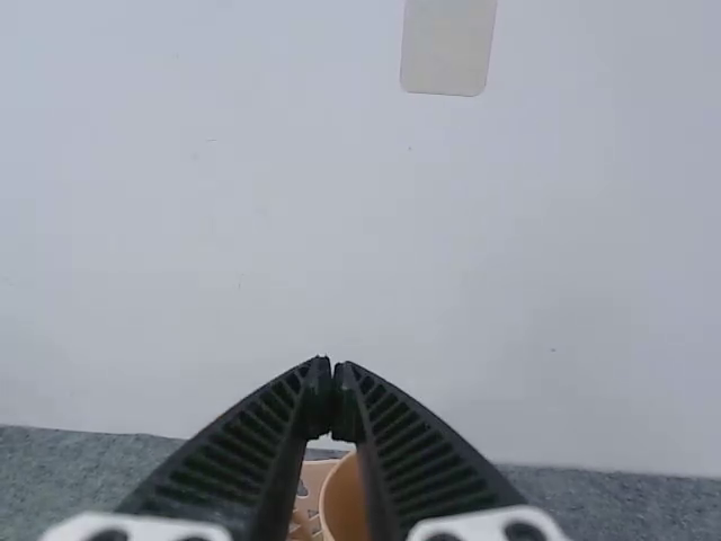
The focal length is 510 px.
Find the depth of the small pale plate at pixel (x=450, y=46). 32.1 cm
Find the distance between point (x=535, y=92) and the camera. 32.9 cm
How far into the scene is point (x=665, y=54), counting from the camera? 31.2 cm
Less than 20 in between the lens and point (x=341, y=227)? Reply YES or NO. YES
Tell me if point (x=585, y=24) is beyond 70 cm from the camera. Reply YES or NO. NO
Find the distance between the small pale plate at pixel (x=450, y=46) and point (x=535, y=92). 6.3 cm
